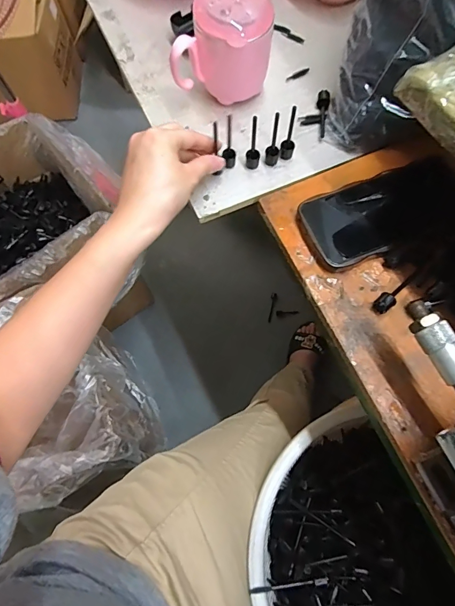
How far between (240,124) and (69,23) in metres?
1.312

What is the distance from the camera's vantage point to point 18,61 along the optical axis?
3.770ft

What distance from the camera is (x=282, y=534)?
0.477m

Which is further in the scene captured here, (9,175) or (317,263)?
(9,175)

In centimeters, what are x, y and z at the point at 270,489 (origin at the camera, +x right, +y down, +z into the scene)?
(5.1, 22.3, 45.8)

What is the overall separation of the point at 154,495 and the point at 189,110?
17.27 inches

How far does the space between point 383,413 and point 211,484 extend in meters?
0.230

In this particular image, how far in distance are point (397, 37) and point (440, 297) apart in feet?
0.757

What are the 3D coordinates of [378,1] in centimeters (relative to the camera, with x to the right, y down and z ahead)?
(13.2, -26.3, 32.8)

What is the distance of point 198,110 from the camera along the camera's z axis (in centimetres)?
44.0

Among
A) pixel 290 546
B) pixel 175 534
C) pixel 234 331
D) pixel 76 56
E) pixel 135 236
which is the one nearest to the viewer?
pixel 135 236

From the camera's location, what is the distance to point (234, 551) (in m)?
0.427

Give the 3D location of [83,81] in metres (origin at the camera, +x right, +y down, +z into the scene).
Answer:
(-0.546, -0.842, 1.438)

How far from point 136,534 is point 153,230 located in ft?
1.013

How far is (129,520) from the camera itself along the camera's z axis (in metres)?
0.407

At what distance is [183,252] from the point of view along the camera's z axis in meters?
1.143

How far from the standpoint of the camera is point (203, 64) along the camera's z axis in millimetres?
396

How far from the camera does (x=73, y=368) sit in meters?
0.326

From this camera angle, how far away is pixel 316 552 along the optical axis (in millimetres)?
469

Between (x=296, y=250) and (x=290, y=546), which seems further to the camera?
(x=290, y=546)

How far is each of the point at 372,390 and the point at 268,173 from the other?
0.243 metres

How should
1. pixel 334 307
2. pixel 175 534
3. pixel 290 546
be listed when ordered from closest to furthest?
pixel 334 307, pixel 175 534, pixel 290 546

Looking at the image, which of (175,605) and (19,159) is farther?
(19,159)
